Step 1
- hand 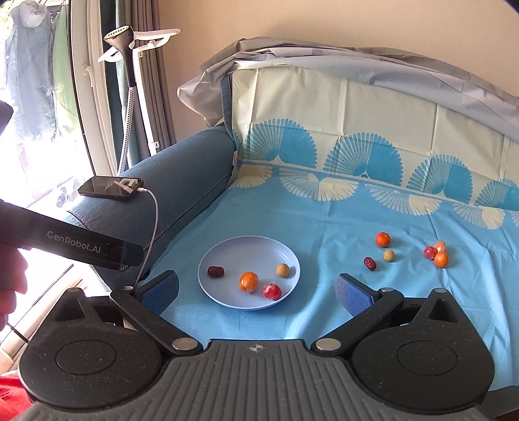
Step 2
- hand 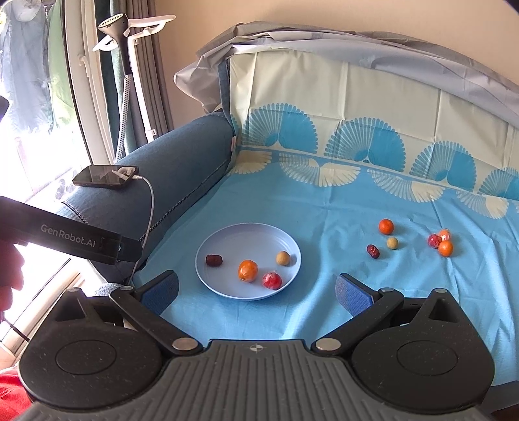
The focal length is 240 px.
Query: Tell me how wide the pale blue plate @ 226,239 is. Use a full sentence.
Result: Measured across, the pale blue plate @ 226,239 comes to 197 millimetres.
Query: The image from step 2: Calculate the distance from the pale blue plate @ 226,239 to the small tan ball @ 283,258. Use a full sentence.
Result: Measured in 3D, the distance from the pale blue plate @ 226,239 to the small tan ball @ 283,258 is 130 millimetres.
